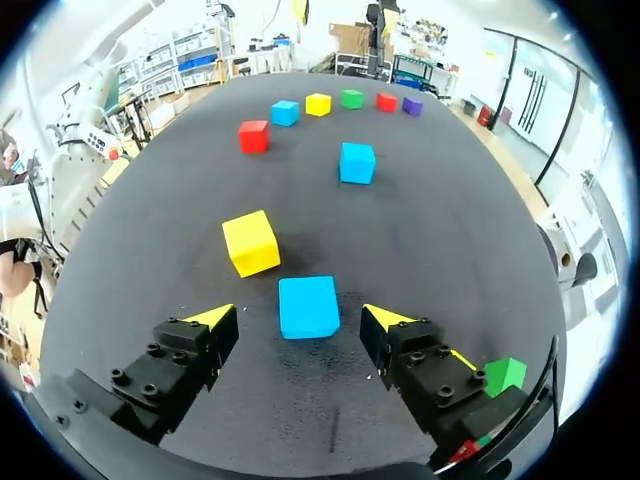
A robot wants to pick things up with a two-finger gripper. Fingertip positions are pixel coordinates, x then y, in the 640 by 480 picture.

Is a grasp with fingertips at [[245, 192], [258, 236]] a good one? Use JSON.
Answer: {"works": false, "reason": "finger_hits_object"}

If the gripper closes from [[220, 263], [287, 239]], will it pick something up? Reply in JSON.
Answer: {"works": true}

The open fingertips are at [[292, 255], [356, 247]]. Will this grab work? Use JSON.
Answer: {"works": false, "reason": "misses"}

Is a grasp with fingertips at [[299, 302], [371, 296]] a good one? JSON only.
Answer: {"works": false, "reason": "finger_hits_object"}

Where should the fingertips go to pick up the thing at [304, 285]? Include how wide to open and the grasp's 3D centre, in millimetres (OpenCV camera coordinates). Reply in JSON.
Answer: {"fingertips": [[265, 316], [347, 309]], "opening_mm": 51, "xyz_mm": [1, 50, 123]}

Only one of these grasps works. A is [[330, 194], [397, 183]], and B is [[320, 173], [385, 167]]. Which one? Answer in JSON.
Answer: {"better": "B", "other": "slips"}

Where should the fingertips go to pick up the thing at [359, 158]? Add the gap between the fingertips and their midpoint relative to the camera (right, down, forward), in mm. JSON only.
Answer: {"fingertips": [[329, 167], [379, 172]], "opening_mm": 53, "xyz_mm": [50, -64, 206]}

